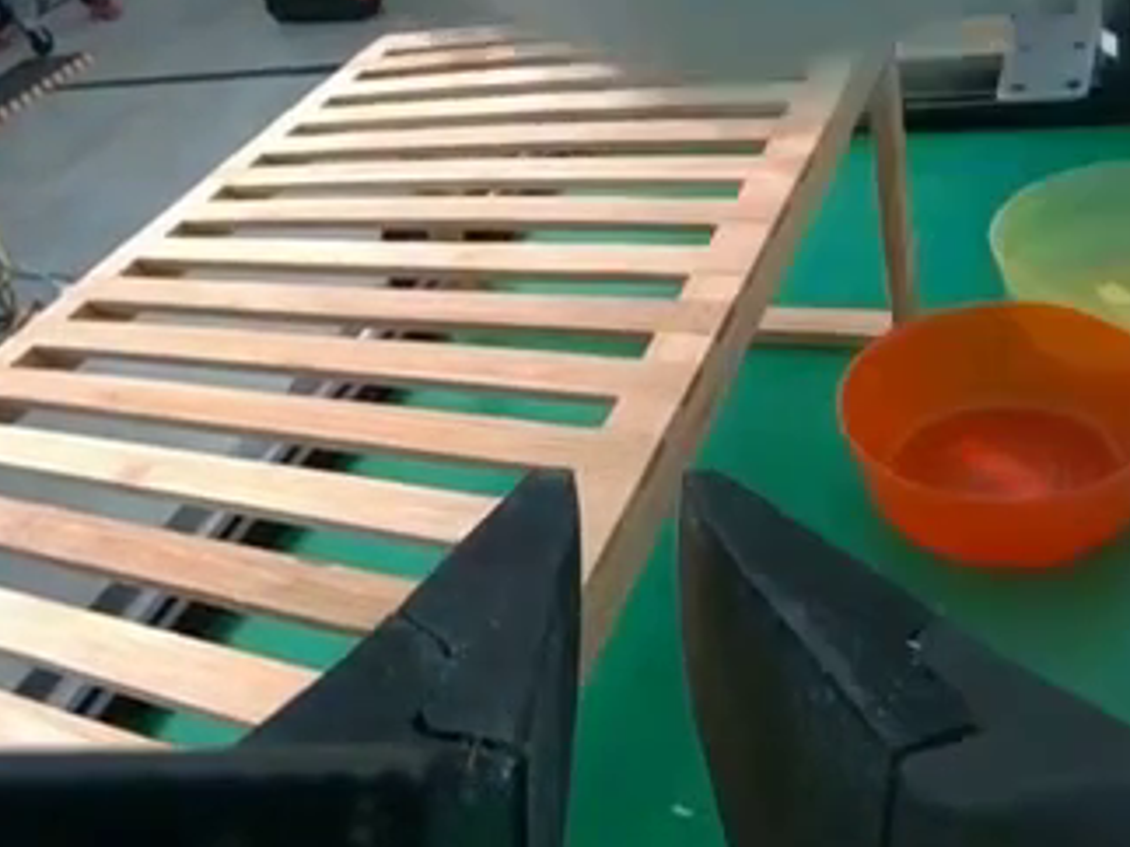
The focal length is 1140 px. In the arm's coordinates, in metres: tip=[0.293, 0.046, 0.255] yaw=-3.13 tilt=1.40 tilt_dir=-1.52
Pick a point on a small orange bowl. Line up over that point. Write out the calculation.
Small orange bowl: pixel (1009, 397)
Going straight down, the gripper lands: below the image
Gap right in the image ≈ 0.145 m
Gap up in the image ≈ 0.311 m
Image right, in the arm's axes = (cos(yaw), sin(yaw)) = (cos(-3.13), sin(-3.13)) = (-1.000, -0.012)
Image up, in the arm's axes = (-sin(yaw), cos(yaw)) = (0.012, -1.000)
Move = gap right × image right + gap up × image up = 0.145 × (-1.000, -0.012) + 0.311 × (0.012, -1.000) = (-0.141, -0.313) m
Target = tip + move = (0.293, 0.046) + (-0.141, -0.313) = (0.152, -0.267) m
Length of the move = √((-0.141)² + (-0.313)²) = 0.343 m
Lined up to begin with (within 0.02 m)? 0.343 ≥ 0.02, so no
